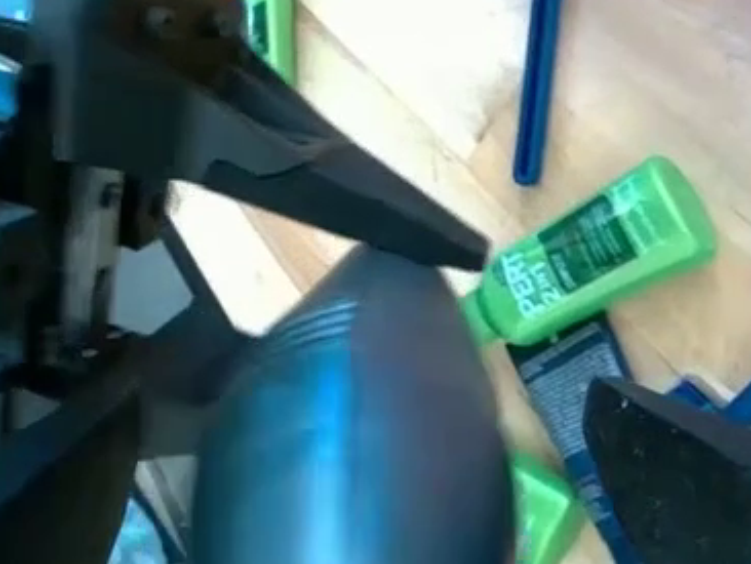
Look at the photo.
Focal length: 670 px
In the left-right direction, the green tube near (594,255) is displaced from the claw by 3.3 inches right.
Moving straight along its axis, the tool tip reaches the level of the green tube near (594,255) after 4.7 inches.
